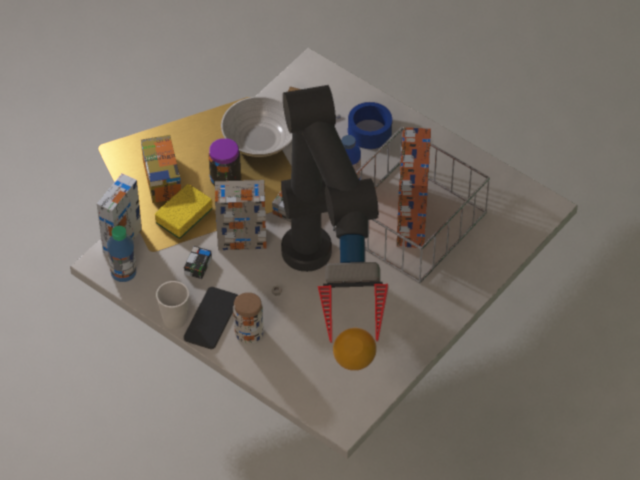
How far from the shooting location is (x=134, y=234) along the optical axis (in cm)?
482.2

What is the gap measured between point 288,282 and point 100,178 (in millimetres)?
1210

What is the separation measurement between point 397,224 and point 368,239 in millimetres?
72

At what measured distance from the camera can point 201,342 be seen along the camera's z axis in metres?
4.66

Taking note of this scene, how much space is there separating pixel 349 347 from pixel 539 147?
171.3 centimetres

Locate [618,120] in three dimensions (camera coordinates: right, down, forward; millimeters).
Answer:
(795, -318, 5952)

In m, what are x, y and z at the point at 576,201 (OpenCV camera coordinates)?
(0.664, -0.100, 5.782)

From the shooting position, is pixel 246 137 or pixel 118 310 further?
pixel 118 310

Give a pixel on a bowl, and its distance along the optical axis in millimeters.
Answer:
[257,126], 5025 millimeters

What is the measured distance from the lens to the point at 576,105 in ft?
19.64

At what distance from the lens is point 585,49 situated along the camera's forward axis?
240.58 inches

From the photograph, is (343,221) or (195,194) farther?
(195,194)

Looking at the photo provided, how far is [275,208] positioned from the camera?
4854mm

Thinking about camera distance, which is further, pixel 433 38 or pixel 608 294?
pixel 433 38

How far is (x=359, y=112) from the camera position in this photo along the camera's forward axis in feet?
16.44

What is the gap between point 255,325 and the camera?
4612 mm

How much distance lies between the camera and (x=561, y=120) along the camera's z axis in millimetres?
5953

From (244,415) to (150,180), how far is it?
79.2 cm
